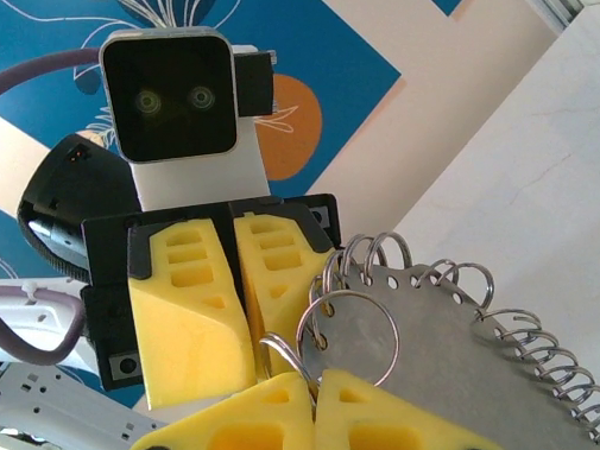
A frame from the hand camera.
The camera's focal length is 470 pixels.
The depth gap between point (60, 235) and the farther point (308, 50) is 453 millimeters.
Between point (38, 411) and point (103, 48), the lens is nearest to point (103, 48).
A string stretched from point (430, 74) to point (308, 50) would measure 196 millimeters.
